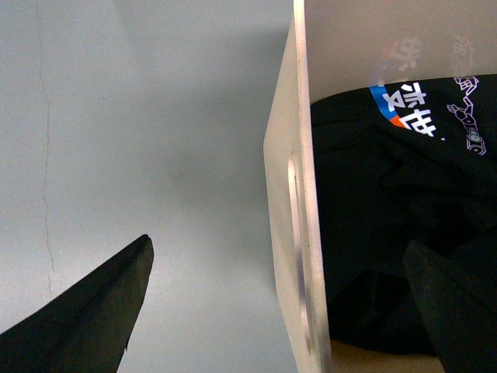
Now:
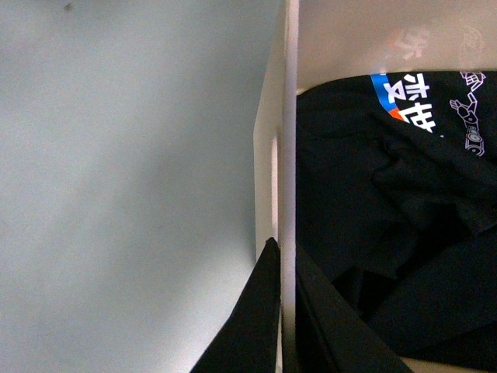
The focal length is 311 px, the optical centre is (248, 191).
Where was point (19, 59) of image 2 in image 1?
out of view
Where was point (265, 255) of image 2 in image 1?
on the gripper
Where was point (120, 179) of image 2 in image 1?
[102, 184]
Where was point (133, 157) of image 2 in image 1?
[115, 160]
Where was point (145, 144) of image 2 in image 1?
[127, 146]
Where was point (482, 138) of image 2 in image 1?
moved
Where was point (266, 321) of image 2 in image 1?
on the gripper
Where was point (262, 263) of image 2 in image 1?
on the gripper
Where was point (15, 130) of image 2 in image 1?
out of view
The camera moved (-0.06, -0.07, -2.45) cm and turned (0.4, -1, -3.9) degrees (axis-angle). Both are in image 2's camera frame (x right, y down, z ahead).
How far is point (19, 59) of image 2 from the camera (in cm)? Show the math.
In image 1: out of view, so can't triangulate
Depth by eye ~ 33.8 cm
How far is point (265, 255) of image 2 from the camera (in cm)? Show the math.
In image 1: it moves with the camera, so can't triangulate
Depth by eye ~ 8.7 cm
